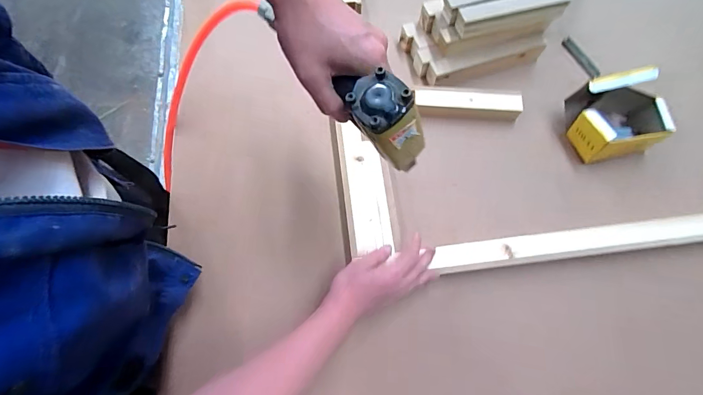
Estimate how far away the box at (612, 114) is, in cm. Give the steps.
Endpoints: (565, 133), (668, 108)
Physical size ≈ 17.5 cm
Size in pixels = √((668 − 565)² + (133 − 108)²) = 106 px
Focal length ≈ 360 px
Distance from the camera = focal length × physical size ÷ size in pixels = 360 × 17.5 ÷ 106 = 59.4 cm
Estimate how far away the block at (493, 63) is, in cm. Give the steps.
Endpoints: (425, 76), (545, 47)
Physical size ≈ 22.4 cm
Size in pixels = √((545 − 425)² + (76 − 47)²) = 123 px
Distance from the camera = focal length × physical size ÷ size in pixels = 360 × 22.4 ÷ 123 = 65.6 cm
